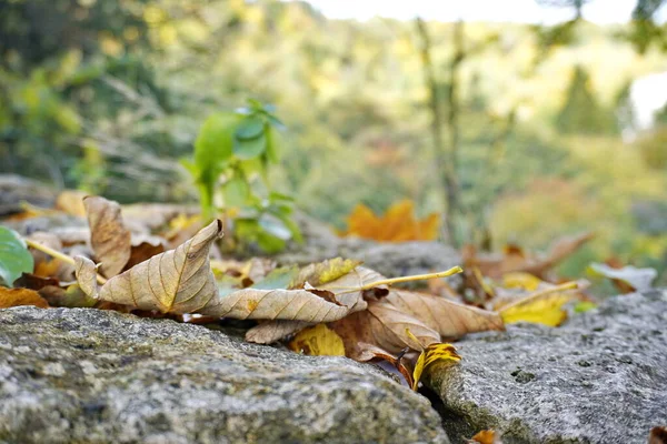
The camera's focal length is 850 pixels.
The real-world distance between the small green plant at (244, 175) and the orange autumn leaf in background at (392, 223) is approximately 27.9 cm.
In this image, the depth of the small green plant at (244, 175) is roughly 58.5 cm.
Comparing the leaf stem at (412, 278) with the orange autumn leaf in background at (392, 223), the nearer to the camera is the leaf stem.
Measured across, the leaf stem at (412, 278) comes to 0.2 cm.
